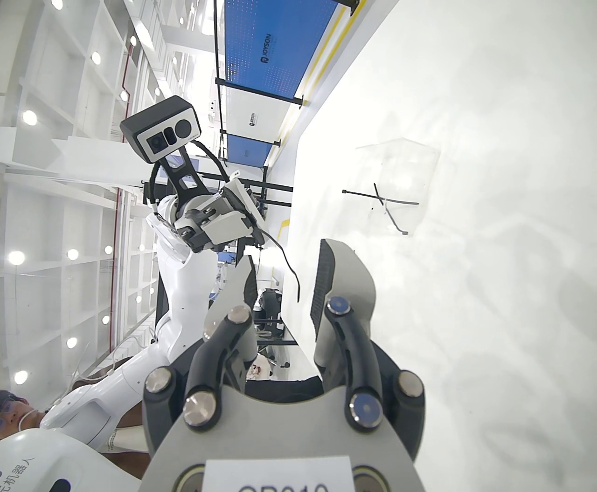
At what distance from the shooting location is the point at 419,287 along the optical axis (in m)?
0.221

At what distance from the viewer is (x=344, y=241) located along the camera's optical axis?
39.1 centimetres

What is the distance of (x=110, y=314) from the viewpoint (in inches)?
160.63

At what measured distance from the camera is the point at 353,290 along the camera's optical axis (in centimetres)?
9.0

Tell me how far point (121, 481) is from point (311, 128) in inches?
31.12

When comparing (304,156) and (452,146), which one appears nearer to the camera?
(452,146)

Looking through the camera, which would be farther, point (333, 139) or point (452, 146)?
point (333, 139)

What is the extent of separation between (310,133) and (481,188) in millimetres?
517

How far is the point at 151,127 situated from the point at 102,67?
433.0cm

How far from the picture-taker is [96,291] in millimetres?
3683

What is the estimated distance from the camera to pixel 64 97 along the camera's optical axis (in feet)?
8.243

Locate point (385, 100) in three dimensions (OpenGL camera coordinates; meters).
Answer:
(0.132, 0.198, -0.300)

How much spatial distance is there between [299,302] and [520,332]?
460 mm

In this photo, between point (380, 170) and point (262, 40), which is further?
point (262, 40)

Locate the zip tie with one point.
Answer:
(298, 288)

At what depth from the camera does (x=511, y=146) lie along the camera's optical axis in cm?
14.7

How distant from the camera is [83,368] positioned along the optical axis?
3535 mm

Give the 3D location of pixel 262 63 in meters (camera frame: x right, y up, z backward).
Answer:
(-0.254, 1.692, -2.037)
